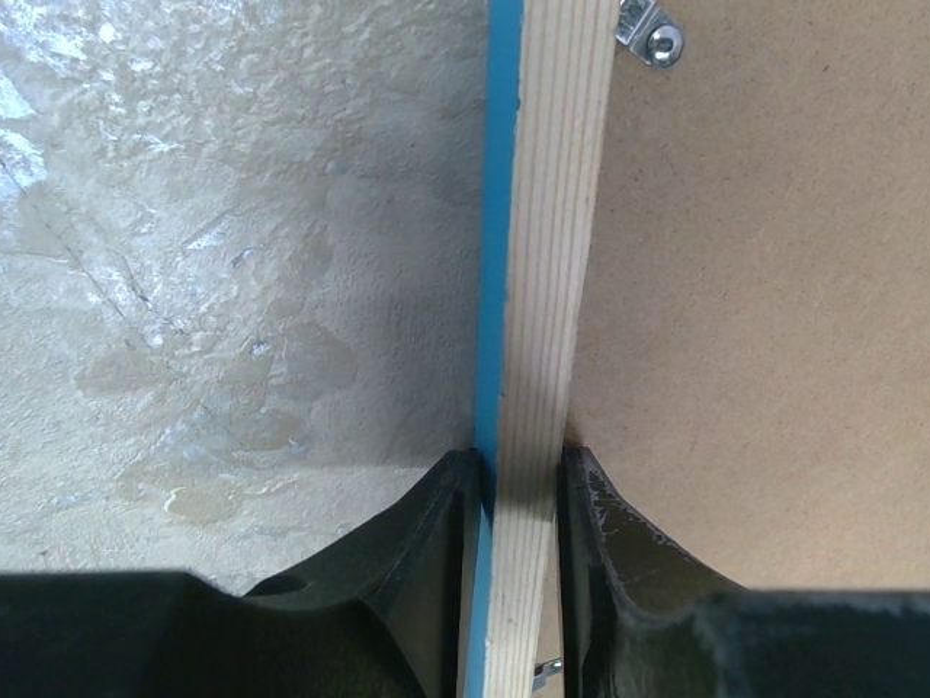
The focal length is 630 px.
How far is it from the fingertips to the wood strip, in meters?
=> ~0.016 metres
